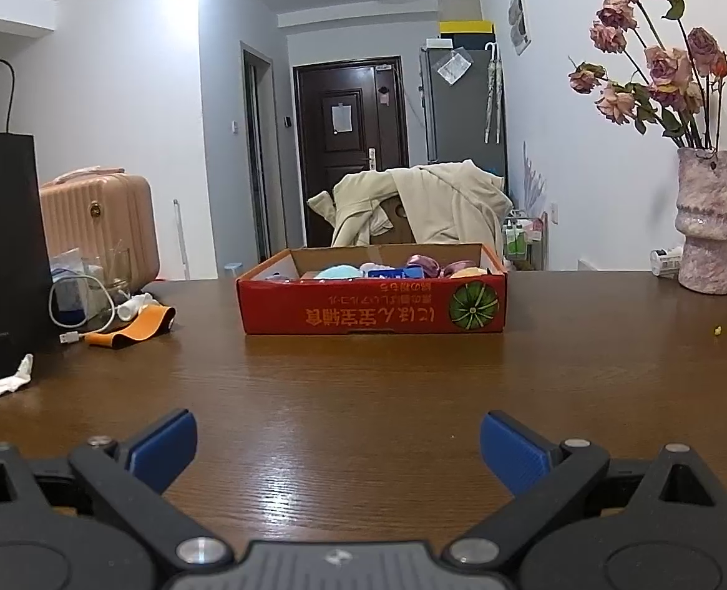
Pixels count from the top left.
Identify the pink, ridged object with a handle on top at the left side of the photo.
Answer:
It is a pink suitcase.
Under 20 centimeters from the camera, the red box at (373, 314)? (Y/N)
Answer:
N
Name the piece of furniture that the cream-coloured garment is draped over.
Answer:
A chair.
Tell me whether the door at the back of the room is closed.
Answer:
Yes, the door at the back is closed.
